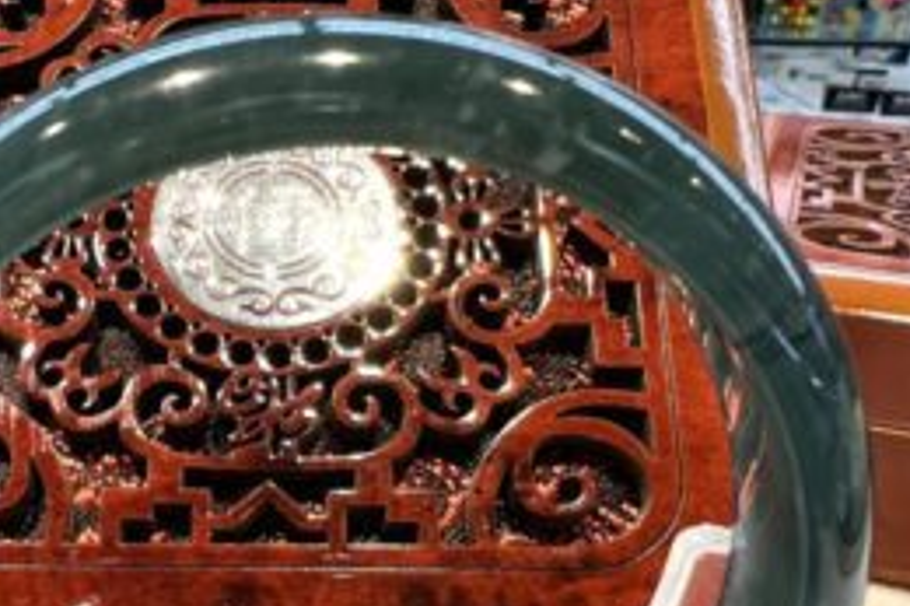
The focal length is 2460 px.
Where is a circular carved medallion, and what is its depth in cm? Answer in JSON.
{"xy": [281, 236], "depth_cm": 25.9}
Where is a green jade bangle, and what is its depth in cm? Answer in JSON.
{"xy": [271, 113], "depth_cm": 16.8}
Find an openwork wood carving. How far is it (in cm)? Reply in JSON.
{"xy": [292, 369], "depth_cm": 25.6}
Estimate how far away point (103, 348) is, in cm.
25.8
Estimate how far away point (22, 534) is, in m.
0.25
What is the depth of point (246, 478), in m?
0.25
